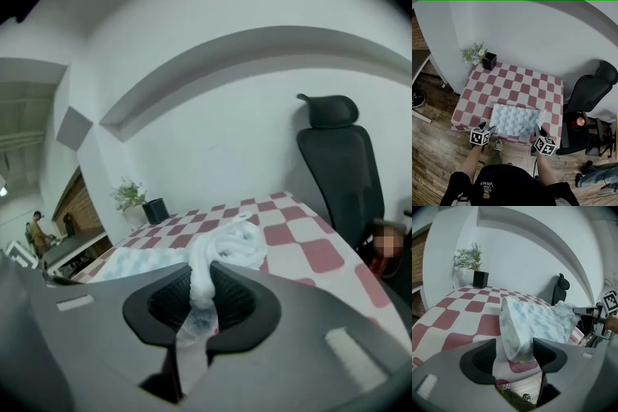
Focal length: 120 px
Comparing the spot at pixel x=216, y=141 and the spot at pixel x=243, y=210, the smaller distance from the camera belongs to the spot at pixel x=243, y=210.
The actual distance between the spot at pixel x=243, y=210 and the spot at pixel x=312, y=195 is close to 15.9 in.
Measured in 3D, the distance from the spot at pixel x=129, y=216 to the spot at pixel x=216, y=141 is 26.8 in.
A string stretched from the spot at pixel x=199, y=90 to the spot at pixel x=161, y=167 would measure 18.8 in.
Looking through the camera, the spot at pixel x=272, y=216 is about 13.6 in away.
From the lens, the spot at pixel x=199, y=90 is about 18.6 in away.
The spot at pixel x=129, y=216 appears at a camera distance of 27.4 in.
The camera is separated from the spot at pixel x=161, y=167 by 27.0 in.
